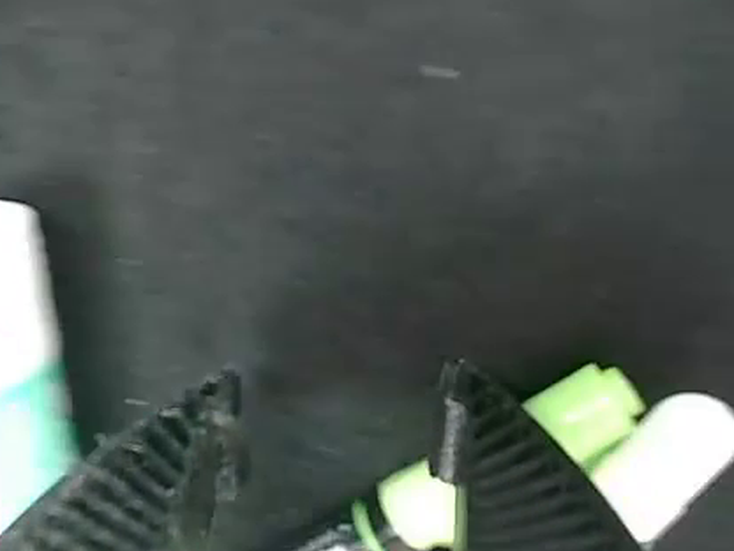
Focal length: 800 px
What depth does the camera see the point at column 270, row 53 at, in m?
0.107 m
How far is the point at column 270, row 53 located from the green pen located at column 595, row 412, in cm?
7.0 cm
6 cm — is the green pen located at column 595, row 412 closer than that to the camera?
no
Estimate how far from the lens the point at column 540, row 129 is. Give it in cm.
11.3 cm
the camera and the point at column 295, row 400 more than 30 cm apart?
no
